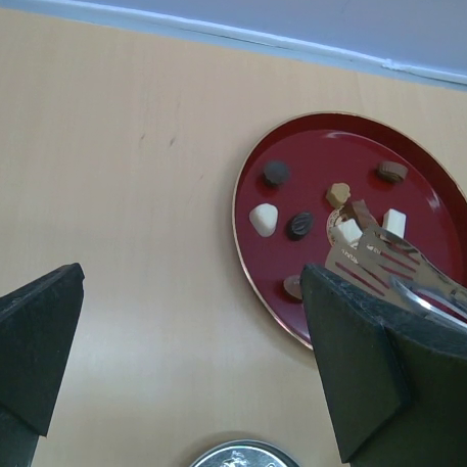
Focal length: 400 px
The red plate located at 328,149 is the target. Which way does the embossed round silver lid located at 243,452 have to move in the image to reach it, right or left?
right

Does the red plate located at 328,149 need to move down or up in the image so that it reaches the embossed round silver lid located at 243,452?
down

